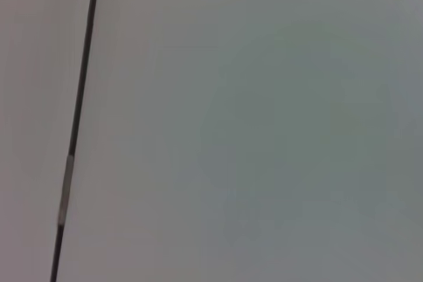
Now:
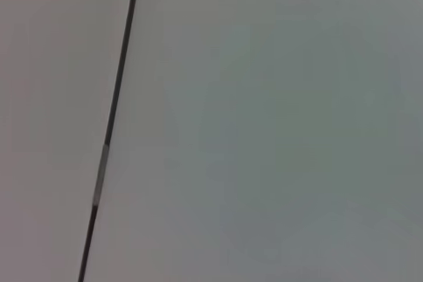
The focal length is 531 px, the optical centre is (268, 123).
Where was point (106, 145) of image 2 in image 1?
[69, 155]
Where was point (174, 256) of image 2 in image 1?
[152, 274]
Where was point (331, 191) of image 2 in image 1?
[323, 194]
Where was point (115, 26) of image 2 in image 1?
[74, 20]
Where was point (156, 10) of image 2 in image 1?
[120, 1]
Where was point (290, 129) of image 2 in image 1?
[275, 128]
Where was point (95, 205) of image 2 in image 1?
[61, 223]
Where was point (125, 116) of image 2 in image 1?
[90, 121]
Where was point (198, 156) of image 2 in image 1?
[175, 162]
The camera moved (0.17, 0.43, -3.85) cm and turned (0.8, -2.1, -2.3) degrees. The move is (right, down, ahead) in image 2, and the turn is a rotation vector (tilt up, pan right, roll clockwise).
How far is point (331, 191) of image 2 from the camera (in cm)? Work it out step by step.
Match in image 1: (323, 194)
Lens distortion: small
Corrected for the turn = (323, 194) rotated by (-0.8, 2.1, 2.3) degrees = (340, 204)
Disparity in y = 204 - 191 = 13 px
Pixels from centre = 204 - 123 = 81 px
Depth = (focal length * move down - pixels from centre * move ahead) / disparity = (531 * 0.43 - 81 * (-3.85)) / 13 = (228.33 - (-311.85)) / 13 = 540.18 / 13 = 41.6 cm
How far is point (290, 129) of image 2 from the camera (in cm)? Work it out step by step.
Match in image 1: (275, 128)
Lens distortion: small
Corrected for the turn = (275, 128) rotated by (-0.8, 2.1, 2.3) degrees = (294, 136)
Disparity in y = 136 - 129 = 7 px, too small to triangulate
Depth by eye: about 41.4 cm
